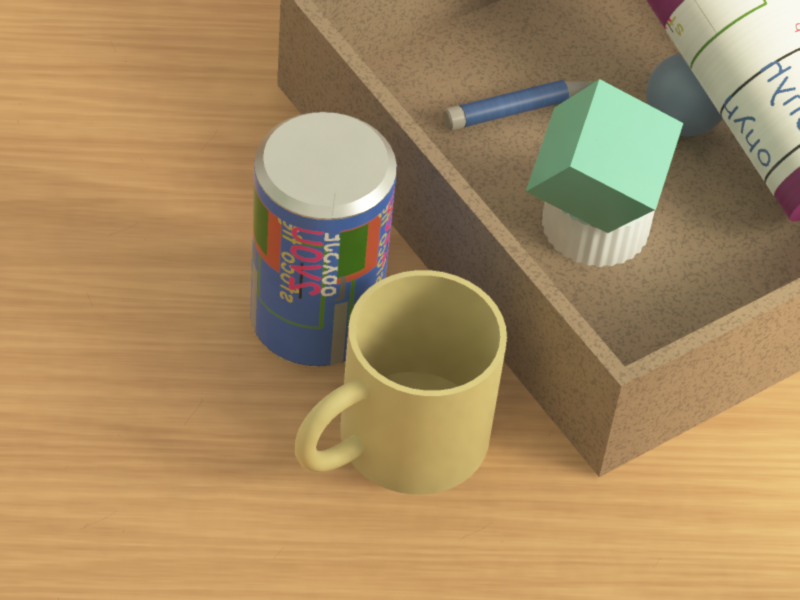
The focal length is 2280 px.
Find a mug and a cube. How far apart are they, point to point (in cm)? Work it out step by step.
Mug: at (421, 353), depth ≈ 111.7 cm
Cube: at (604, 157), depth ≈ 110.7 cm
Difference in the image plane ≈ 13.1 cm
Depth difference = 111.7 - 110.7 = 1.0 cm
Total distance = sqrt(difference in the image plane^2 + depth difference^2) = sqrt(13.1^2 + 1.0^2) = 13.1 cm
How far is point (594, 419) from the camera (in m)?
1.081
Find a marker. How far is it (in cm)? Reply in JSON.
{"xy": [511, 103], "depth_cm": 123.4}
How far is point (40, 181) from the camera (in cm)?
119.5
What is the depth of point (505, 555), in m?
1.071
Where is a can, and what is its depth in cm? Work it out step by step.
Pixel: (318, 232)
Opposite edges: (252, 237), (388, 241)
Span in pixels = sqrt((388 - 252)^2 + (241 - 237)^2) = 136 px
Actual span ≈ 6.4 cm
Distance from the camera = focal length * actual span / span in pixels = 2280 * 6.4 / 136 = 107.3 cm
